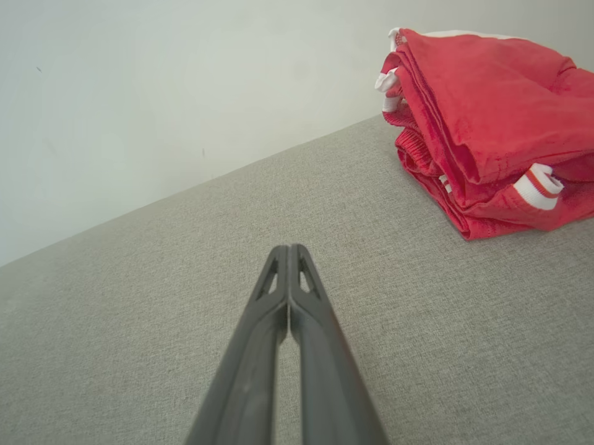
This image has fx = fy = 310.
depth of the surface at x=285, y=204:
0.316m
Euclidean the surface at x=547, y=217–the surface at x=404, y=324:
0.111m
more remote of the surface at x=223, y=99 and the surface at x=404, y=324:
the surface at x=223, y=99
